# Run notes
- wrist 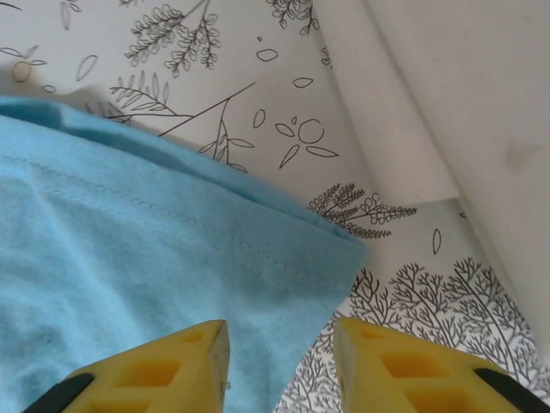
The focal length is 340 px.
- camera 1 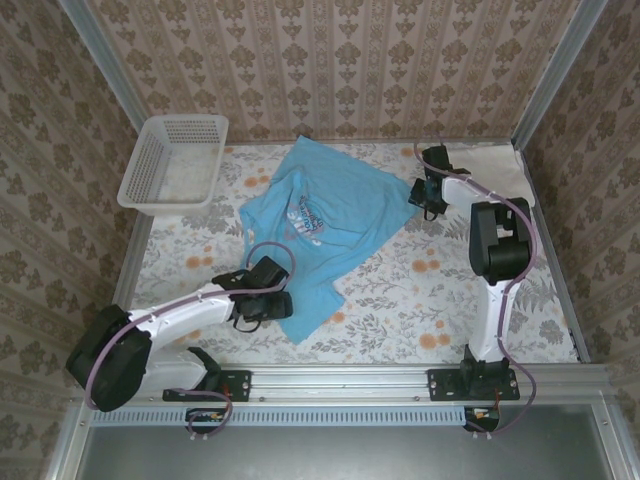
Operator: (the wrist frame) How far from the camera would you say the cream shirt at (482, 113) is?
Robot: 8.2 cm
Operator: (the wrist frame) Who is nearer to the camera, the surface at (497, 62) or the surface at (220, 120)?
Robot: The surface at (497, 62)
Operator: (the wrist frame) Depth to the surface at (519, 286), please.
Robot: 8.4 cm
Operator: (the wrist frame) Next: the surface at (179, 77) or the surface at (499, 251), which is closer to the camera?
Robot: The surface at (499, 251)
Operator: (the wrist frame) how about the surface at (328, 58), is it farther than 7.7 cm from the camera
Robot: Yes
